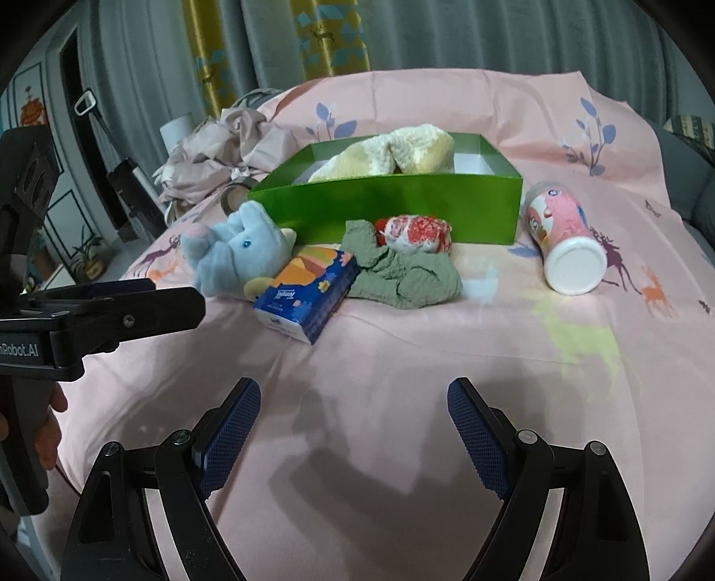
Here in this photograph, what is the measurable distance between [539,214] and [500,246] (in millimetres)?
51

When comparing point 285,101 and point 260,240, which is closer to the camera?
point 260,240

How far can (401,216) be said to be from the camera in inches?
7.68

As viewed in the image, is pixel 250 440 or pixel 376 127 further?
pixel 376 127

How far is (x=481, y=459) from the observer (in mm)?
74

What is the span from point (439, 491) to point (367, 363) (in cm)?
8.8

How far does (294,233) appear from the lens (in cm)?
26.4

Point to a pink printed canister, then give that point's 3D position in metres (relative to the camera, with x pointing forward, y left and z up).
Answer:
[565, 237], at (0.154, -0.154, 0.050)

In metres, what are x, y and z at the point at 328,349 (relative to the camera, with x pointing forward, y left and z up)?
(0.181, 0.018, -0.029)

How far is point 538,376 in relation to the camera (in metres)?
0.136

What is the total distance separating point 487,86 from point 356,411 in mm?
609

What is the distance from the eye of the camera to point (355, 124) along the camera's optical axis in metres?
0.479

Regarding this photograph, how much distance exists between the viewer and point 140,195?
90.9 cm

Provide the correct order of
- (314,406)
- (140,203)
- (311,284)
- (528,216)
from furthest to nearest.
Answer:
(140,203)
(528,216)
(311,284)
(314,406)

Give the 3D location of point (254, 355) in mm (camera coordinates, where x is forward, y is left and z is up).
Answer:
(187, 72, -35)

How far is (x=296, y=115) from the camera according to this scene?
497 millimetres

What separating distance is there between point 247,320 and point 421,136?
0.244 metres

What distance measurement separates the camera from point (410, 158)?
248mm
